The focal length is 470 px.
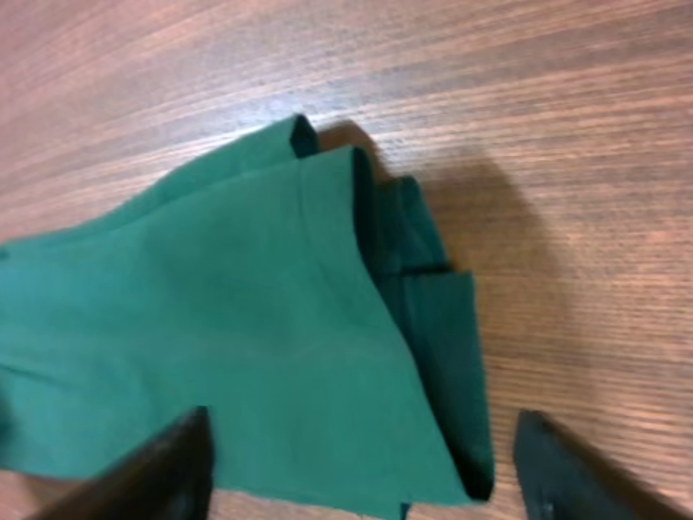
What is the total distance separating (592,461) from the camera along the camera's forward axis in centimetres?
6.7

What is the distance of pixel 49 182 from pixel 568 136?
342mm

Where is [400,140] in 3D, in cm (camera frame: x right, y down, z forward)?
(2.2, -4.8, 18.8)

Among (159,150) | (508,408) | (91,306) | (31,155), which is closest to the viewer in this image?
(508,408)

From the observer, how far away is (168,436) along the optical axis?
7.8 centimetres

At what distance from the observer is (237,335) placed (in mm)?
199

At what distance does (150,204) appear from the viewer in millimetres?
238

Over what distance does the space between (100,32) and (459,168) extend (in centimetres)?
25.3

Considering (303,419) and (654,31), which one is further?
(303,419)

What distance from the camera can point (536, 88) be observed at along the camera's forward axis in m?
0.157

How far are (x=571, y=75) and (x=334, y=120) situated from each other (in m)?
0.096

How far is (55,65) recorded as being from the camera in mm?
327

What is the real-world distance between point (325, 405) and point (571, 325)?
9.3 centimetres

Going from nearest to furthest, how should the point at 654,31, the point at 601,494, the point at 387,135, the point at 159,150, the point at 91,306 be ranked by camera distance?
the point at 601,494 → the point at 654,31 → the point at 387,135 → the point at 91,306 → the point at 159,150

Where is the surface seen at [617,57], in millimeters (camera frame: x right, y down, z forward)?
(87, -65, 143)

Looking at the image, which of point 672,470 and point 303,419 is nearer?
point 672,470

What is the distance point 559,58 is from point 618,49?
0.018 metres

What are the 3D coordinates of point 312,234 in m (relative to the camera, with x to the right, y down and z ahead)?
(-0.011, -0.008, 0.155)

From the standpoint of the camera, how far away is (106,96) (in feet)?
0.977

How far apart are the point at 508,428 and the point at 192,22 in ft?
0.814

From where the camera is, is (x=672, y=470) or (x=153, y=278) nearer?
(x=672, y=470)

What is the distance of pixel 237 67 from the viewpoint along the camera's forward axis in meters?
0.235

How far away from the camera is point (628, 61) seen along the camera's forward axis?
14.1 cm
